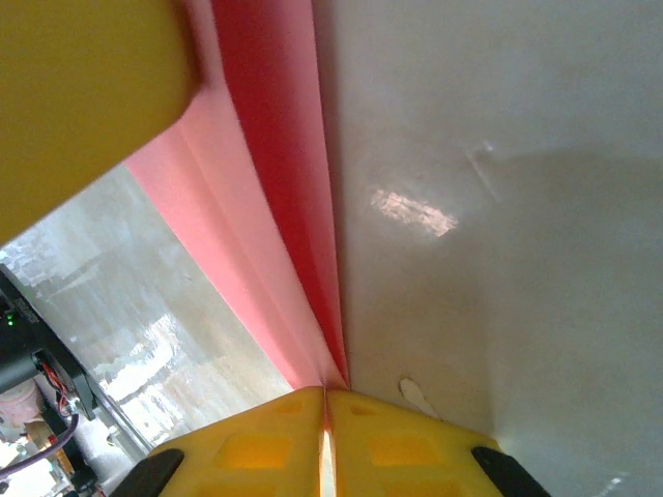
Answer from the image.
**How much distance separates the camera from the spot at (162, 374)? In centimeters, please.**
~17.7 centimeters.

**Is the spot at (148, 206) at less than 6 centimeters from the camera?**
Nope.

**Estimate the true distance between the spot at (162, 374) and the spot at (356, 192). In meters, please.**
~0.152 meters.

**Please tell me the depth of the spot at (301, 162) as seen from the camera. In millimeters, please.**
~63 millimeters.

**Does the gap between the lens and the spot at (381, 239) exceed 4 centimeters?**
Yep.

